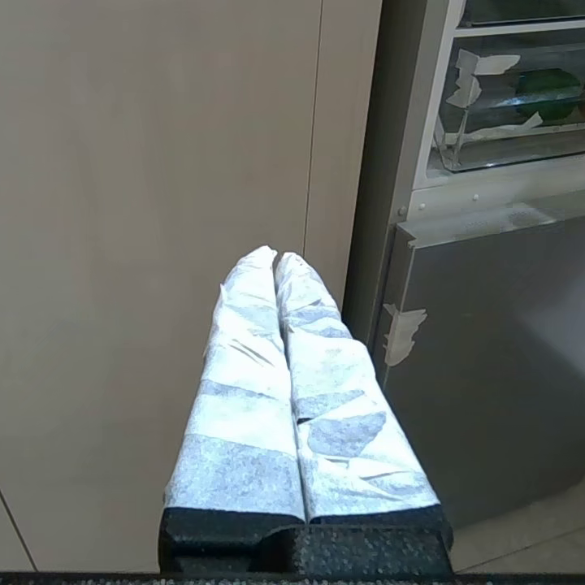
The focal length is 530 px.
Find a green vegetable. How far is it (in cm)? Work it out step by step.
Position in the image: (546, 86)
Opposite edges: (548, 69), (548, 121)
Span in the image = 121 − 69 = 52 px
Physical span ≈ 6.8 cm
Depth = focal length × physical span ÷ span in the image = 530 × 6.8 ÷ 52 = 69.3 cm
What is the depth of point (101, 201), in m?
0.592
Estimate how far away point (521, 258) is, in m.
0.692
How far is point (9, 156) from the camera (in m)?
0.535
